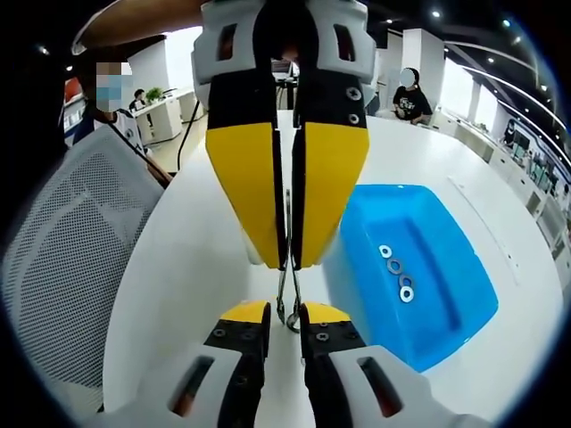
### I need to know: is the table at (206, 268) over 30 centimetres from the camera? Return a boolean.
False

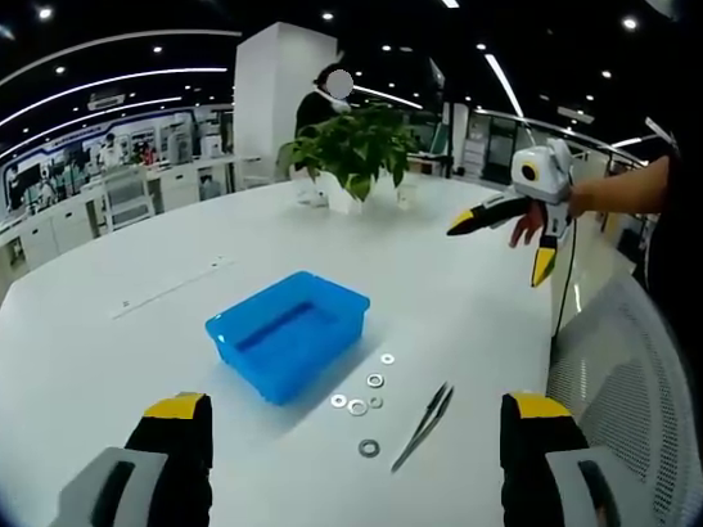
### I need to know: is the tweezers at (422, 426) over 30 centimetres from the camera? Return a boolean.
False

